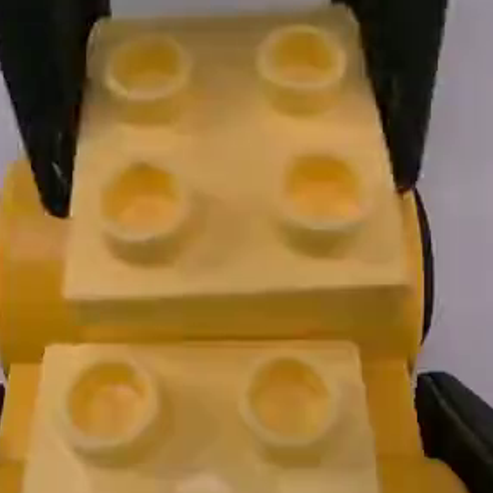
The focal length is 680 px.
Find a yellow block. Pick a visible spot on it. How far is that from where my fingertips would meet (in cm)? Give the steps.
Where the fingertips would meet: pixel (217, 415), depth ~ 9.5 cm
Yellow block: pixel (219, 457), depth ~ 5.8 cm
Ahead = object depth - fingertip depth = 5.8 - 9.5 = -3.7 cm
Right of the fingertips ~ 0.0 cm
Down from the fingertips ~ -1.0 cm
Total distance = sqrt(ahead**2 + right**2 + down**2) = sqrt((-3.7)**2 + 0.0**2 + (-1.0)**2) = 3.8 cm
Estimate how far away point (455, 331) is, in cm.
10.7
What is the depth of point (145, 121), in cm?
7.2
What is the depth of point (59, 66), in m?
0.067
